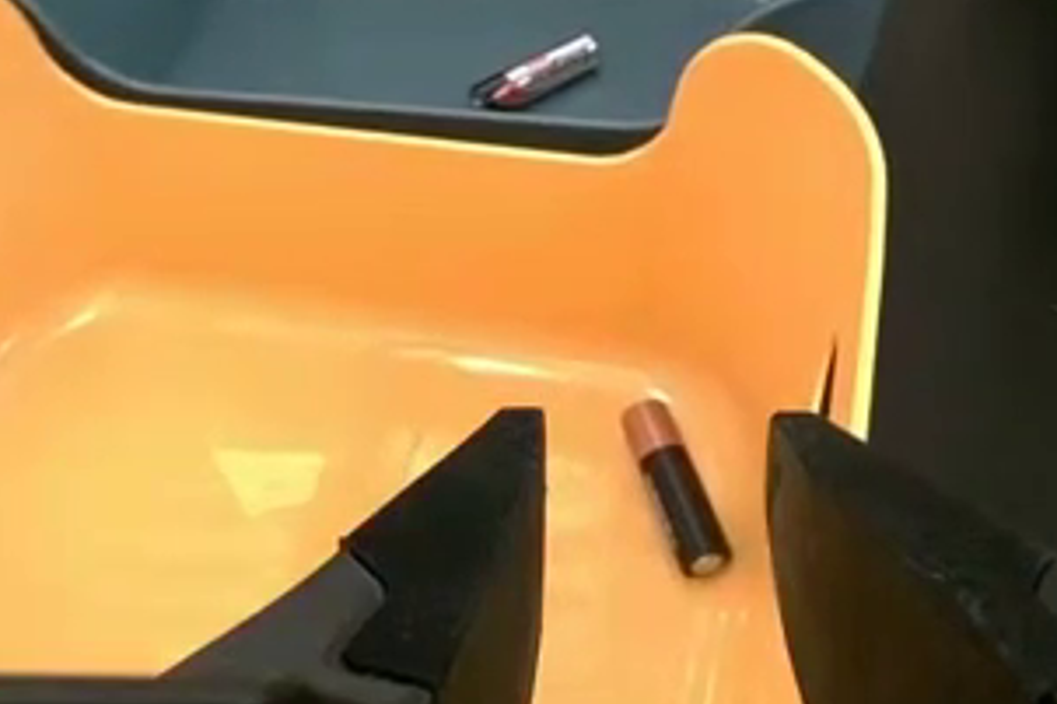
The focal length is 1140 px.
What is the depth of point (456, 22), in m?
0.492
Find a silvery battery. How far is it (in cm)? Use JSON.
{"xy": [540, 75], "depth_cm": 45.1}
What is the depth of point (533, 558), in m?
0.093
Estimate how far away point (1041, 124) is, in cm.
42.2
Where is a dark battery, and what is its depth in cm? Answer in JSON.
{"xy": [673, 492], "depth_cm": 29.9}
